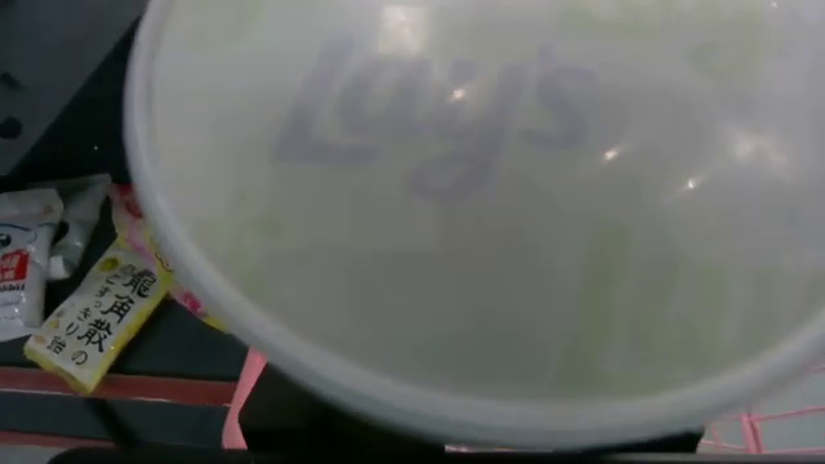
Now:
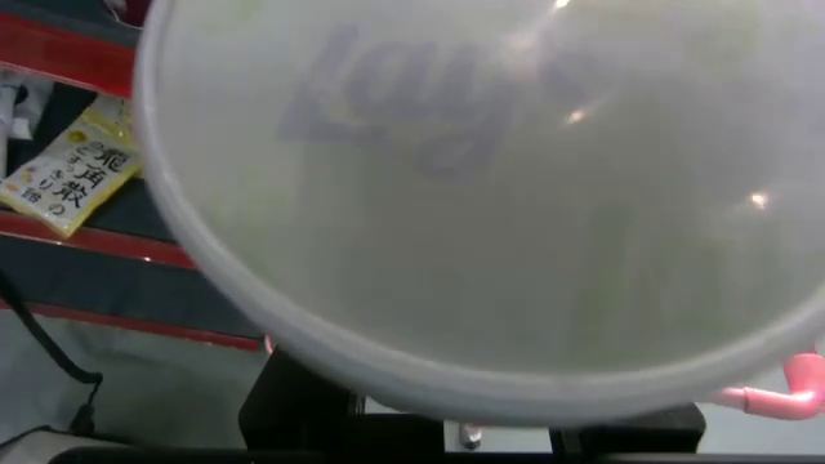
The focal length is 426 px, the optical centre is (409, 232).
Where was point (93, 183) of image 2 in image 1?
[119, 317]
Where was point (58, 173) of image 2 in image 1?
[86, 312]
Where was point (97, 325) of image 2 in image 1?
out of view
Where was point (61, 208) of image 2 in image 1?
[83, 355]
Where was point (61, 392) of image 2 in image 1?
out of view
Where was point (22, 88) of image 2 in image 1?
[62, 224]
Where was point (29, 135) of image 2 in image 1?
[65, 273]
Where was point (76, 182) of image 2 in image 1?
[102, 319]
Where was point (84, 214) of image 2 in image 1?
[109, 359]
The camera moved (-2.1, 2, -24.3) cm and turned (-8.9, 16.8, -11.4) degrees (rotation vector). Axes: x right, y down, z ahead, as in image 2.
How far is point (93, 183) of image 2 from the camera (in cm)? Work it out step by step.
Same point in image 1: (119, 317)
Lens distortion: small
Corrected for the turn = (119, 317) rotated by (8.9, -16.8, 11.4) degrees = (-121, 174)
Parallax in x = -121 - 93 = -214 px
Pixels from centre = -121 - 409 = -530 px
Depth = (focal length * move right - pixels from centre * move ahead) / parallax = (426 * (-2.1) - (-530) * (-24.3)) / (-214) = (-894.6 - 12879) / (-214) = -13773.6 / (-214) = 64.4 cm
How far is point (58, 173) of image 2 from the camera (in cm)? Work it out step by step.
Same point in image 1: (86, 312)
Lens distortion: small
Corrected for the turn = (86, 312) rotated by (8.9, -16.8, 11.4) degrees = (-179, 158)
Parallax in x = -179 - 58 = -237 px
Pixels from centre = -179 - 409 = -588 px
Depth = (focal length * move right - pixels from centre * move ahead) / parallax = (426 * (-2.1) - (-588) * (-24.3)) / (-237) = (-894.6 - 14288.4) / (-237) = -15183 / (-237) = 64.1 cm
